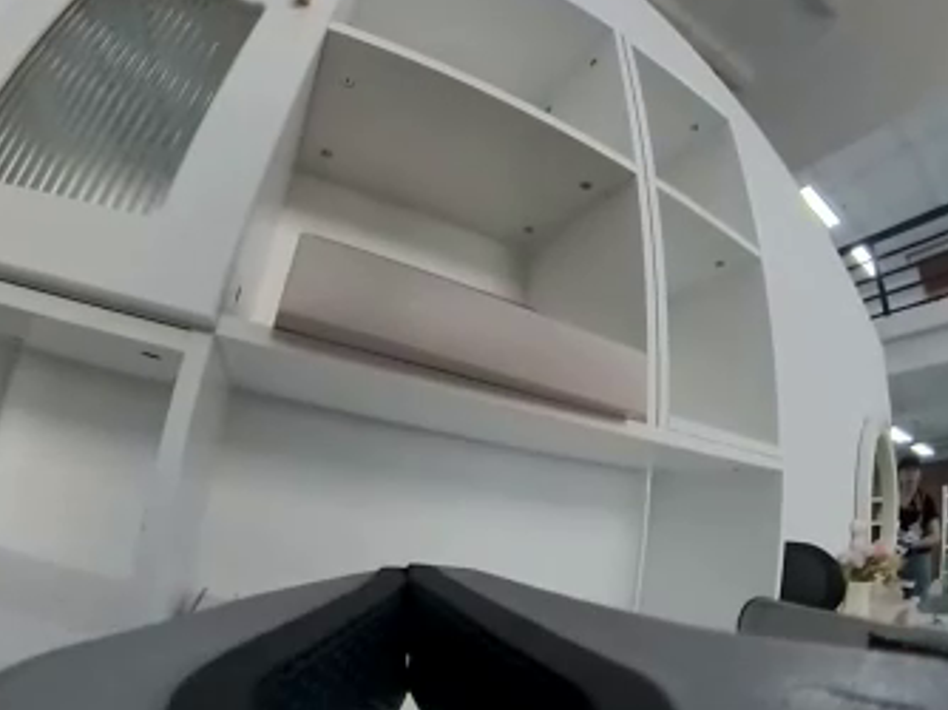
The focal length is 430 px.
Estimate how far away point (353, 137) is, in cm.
50.9
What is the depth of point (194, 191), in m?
0.270
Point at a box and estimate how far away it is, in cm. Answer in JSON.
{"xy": [447, 330], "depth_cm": 29.8}
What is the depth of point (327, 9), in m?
0.349
